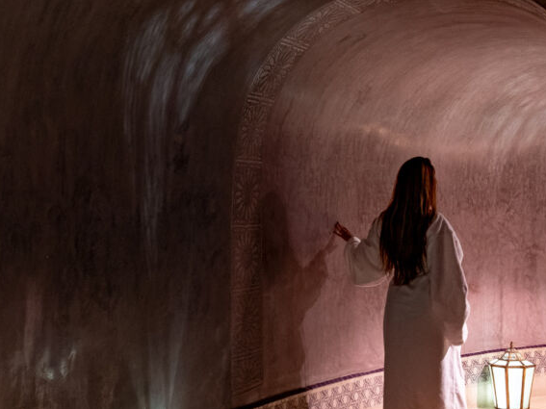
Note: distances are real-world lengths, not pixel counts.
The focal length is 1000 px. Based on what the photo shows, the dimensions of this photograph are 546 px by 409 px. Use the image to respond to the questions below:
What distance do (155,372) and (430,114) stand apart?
3.78 metres

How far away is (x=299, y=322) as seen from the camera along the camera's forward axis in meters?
6.43

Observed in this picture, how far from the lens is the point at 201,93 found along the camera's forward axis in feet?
16.9

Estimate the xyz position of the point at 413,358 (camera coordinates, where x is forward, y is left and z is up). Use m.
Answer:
(5.92, -0.83, -0.91)

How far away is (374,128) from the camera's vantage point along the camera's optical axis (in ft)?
23.7

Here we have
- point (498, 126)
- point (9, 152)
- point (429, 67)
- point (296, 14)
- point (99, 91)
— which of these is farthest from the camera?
point (498, 126)

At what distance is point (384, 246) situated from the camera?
5.95 meters

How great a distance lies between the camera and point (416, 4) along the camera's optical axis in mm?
5784

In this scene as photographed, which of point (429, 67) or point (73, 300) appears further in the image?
point (429, 67)

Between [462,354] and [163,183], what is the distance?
14.3ft

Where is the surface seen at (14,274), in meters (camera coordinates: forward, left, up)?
(3.45, 0.90, -0.24)

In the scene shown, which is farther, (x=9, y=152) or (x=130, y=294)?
(x=130, y=294)

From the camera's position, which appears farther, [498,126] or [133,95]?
[498,126]

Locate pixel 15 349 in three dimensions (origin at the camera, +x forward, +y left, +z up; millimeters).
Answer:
(3484, 905, -511)

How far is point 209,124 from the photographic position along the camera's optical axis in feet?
17.4

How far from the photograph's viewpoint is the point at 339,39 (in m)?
6.07

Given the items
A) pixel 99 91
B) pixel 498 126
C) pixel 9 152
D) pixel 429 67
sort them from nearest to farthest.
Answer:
1. pixel 9 152
2. pixel 99 91
3. pixel 429 67
4. pixel 498 126

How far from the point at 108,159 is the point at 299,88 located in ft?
7.15

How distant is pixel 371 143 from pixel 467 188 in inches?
61.9

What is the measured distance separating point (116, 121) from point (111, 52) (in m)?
0.33

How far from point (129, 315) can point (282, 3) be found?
187 centimetres

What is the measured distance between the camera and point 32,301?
11.8 ft

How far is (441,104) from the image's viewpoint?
7701mm
